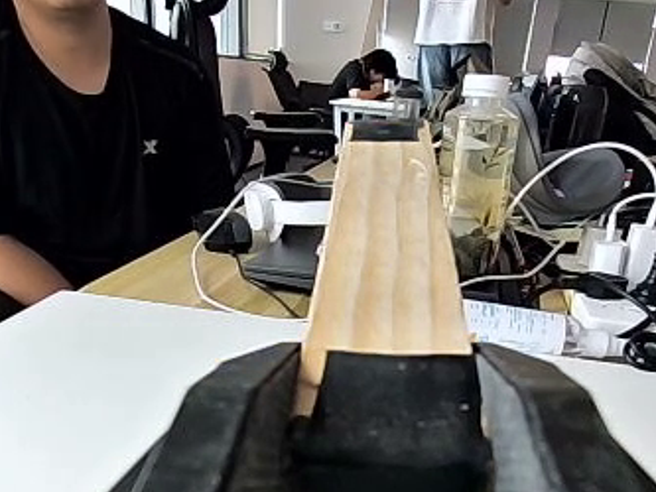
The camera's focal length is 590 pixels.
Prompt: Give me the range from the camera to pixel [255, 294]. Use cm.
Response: Roughly 58.4 cm.

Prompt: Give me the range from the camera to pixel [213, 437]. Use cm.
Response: Roughly 6.5 cm.

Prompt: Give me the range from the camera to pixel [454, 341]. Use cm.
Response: Roughly 10.4 cm.

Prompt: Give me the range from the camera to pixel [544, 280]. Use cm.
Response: Roughly 62.4 cm.

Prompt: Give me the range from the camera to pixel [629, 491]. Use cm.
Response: Roughly 5.5 cm.

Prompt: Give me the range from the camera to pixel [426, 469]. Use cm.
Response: Roughly 7.8 cm.

